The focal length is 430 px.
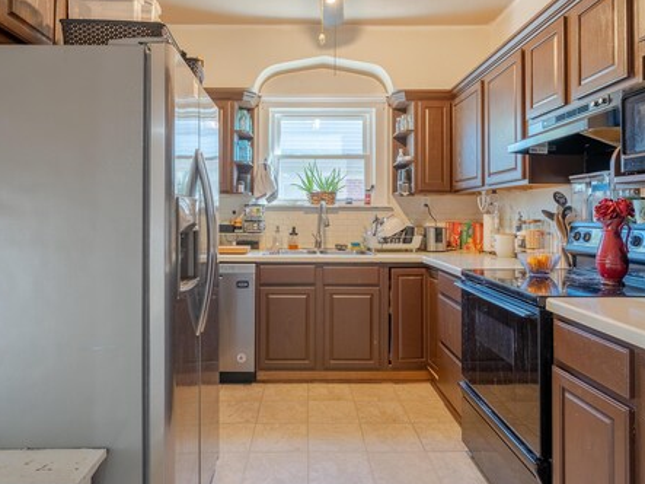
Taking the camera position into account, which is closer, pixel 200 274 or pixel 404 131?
pixel 200 274

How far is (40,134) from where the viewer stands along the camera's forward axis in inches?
49.7

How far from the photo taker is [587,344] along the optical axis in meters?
1.33

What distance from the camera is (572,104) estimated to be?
199cm

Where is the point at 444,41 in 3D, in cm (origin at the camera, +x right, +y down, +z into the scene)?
(105, -173, 367)

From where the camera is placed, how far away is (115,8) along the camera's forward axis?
153 centimetres

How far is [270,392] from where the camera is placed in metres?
3.00

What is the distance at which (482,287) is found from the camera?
202cm

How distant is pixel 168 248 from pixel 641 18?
1.91m

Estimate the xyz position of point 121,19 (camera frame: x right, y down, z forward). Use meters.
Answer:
(-0.73, -0.81, 1.51)

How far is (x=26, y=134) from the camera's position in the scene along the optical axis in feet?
4.14

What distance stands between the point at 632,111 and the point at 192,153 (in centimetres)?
165

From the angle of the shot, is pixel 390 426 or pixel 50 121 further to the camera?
pixel 390 426

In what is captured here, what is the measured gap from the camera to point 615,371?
3.97ft

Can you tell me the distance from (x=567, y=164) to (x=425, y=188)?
3.79ft

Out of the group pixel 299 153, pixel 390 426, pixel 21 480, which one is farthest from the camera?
pixel 299 153

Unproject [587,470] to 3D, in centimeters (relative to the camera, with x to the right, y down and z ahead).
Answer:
(79, 68, 133)

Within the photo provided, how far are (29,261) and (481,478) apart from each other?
6.77ft

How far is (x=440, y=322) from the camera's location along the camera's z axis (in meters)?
2.90

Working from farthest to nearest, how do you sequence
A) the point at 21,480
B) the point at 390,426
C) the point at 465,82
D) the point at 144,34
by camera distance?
the point at 465,82
the point at 390,426
the point at 144,34
the point at 21,480

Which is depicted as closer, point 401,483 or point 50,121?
point 50,121

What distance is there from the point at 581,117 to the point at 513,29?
1.88 metres

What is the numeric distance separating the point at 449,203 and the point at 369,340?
1437 millimetres
